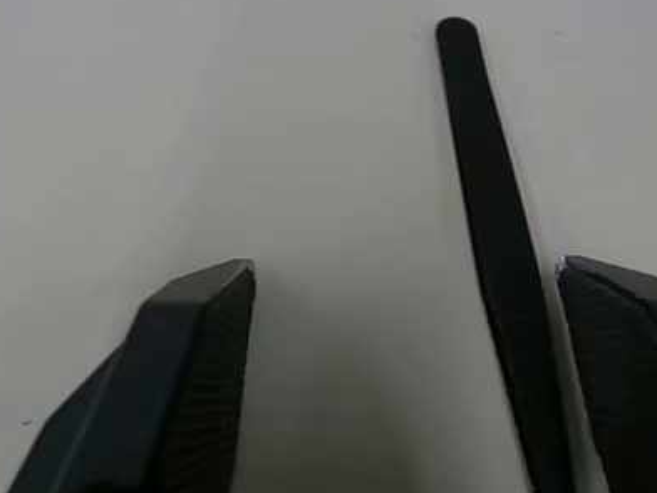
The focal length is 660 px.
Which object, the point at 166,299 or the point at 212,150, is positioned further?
the point at 212,150

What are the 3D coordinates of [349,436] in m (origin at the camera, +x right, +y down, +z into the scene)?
(0.003, 0.026, 0.094)

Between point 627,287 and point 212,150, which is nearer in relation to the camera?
point 627,287

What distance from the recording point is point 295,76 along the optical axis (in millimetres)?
121

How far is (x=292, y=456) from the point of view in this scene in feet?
0.302

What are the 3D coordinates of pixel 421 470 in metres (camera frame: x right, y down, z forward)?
(0.013, 0.031, 0.092)

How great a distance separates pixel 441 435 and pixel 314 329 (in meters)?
0.024

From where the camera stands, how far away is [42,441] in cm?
6.4

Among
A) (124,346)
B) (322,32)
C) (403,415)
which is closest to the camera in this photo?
(124,346)

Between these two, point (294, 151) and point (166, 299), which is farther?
point (294, 151)

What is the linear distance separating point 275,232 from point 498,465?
4.8 cm

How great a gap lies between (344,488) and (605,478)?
0.034m

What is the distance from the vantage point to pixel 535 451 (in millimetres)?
91

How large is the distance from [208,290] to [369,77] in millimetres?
60

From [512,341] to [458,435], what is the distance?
16 mm

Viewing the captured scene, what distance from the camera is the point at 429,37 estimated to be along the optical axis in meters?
0.127

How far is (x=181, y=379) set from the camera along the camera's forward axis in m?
0.065

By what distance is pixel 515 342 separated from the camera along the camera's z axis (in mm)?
97

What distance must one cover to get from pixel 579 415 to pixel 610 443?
0.013 metres

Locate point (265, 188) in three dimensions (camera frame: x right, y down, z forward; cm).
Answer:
(-1.0, -1.0, 11.1)

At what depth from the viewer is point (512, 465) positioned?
92 millimetres

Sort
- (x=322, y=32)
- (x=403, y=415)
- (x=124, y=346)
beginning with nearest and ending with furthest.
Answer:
1. (x=124, y=346)
2. (x=403, y=415)
3. (x=322, y=32)

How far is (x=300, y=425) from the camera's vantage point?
94 mm
